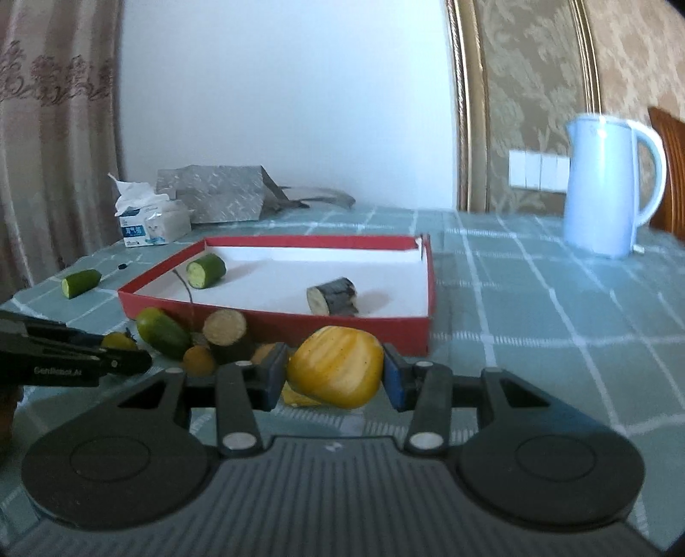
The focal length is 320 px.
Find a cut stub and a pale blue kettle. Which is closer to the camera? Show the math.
Cut stub: pixel (336, 296), depth ≈ 27.0 cm
Pale blue kettle: pixel (603, 215), depth ≈ 37.5 cm
Depths: 27.0 < 37.5
Closer to the camera: cut stub
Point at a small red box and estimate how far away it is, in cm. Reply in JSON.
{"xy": [269, 271], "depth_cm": 39.6}
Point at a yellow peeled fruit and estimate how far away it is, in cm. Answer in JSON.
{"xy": [336, 366], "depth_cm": 11.7}
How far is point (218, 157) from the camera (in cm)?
95.2
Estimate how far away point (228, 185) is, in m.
0.64
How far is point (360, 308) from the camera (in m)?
0.30
